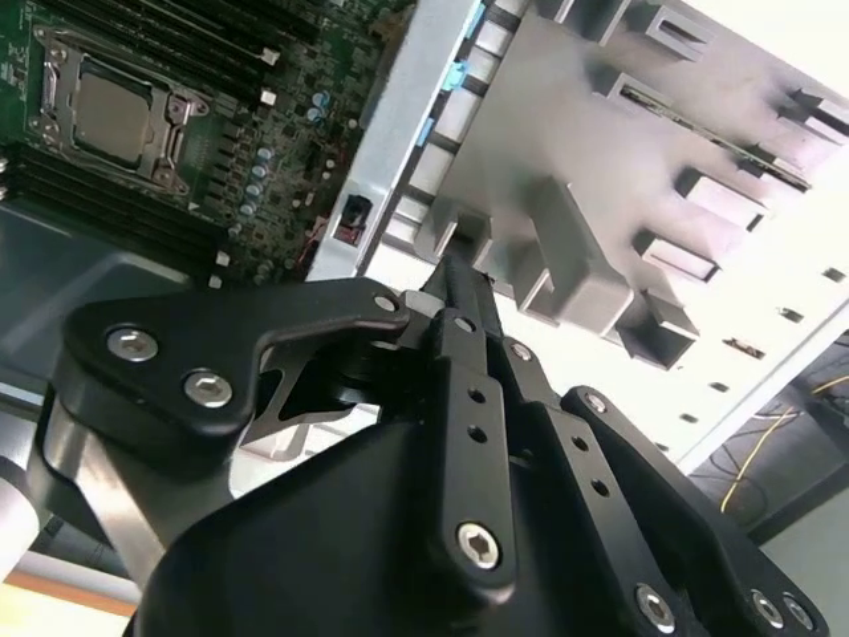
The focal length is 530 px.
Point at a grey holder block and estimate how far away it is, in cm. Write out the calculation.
Position in the image: (661, 339)
Edge pixels: (640, 359), (677, 306)
Apparent span = √((677 - 640)² + (359 - 306)²) = 65 px
Physical span ≈ 4.7 cm
Depth = focal length × physical span / apparent span = 530 × 4.7 / 65 = 38.3 cm
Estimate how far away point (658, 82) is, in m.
0.312
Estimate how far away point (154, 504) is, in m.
0.067
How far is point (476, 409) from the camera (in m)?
0.092
